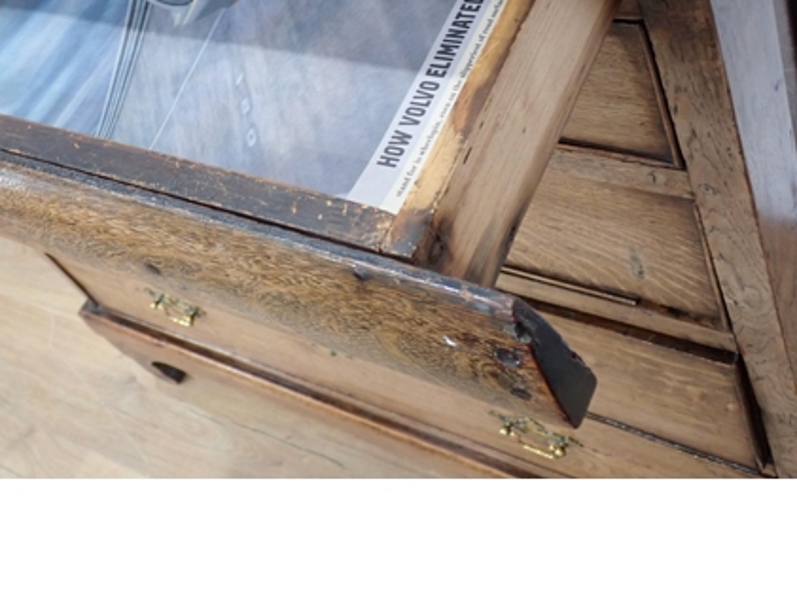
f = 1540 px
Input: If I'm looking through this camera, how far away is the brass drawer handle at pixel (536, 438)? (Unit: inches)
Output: 54.2
